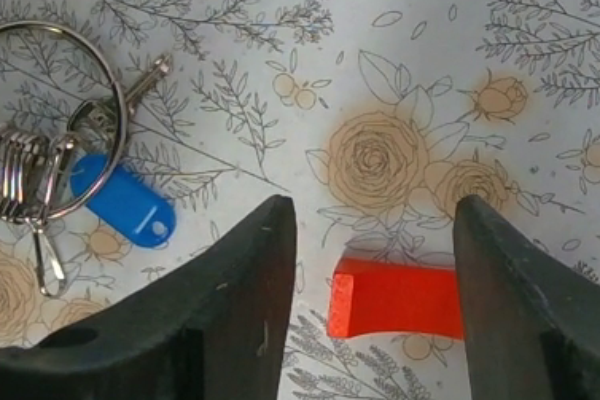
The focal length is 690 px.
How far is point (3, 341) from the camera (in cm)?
29.3
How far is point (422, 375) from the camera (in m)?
0.28
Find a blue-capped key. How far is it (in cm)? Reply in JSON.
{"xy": [129, 204], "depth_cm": 28.3}
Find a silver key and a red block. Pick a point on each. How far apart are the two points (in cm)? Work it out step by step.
Silver key: pixel (96, 112), depth ~ 28.6 cm
Red block: pixel (392, 298), depth ~ 26.7 cm
Difference in the image plane ~ 14.3 cm
Depth difference = 28.6 - 26.7 = 1.9 cm
Total distance = sqrt(difference in the image plane**2 + depth difference**2) = sqrt(14.3**2 + 1.9**2) = 14.4 cm
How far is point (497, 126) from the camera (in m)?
0.28
